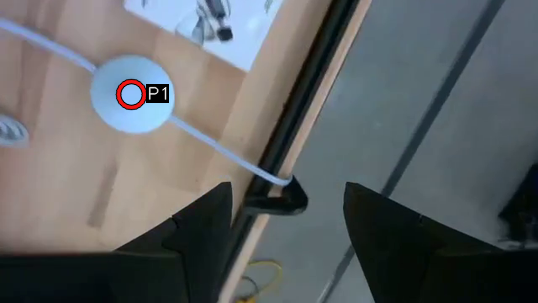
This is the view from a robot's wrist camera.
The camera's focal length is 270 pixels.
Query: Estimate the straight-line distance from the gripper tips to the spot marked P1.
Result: 0.187 m
